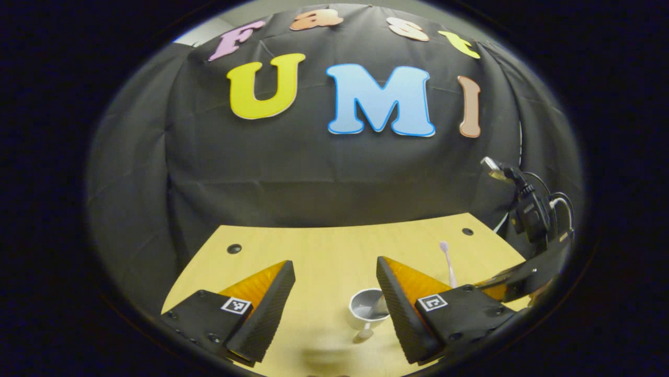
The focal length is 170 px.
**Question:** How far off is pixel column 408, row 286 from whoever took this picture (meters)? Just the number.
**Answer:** 0.089

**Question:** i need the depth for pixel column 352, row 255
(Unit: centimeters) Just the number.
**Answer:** 47.4

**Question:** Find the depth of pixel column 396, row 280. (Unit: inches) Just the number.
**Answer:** 3.9

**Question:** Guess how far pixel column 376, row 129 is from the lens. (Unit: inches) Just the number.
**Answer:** 21.5

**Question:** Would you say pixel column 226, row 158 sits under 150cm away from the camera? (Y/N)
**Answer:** Y

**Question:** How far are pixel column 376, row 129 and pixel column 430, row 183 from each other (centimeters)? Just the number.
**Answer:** 33.8

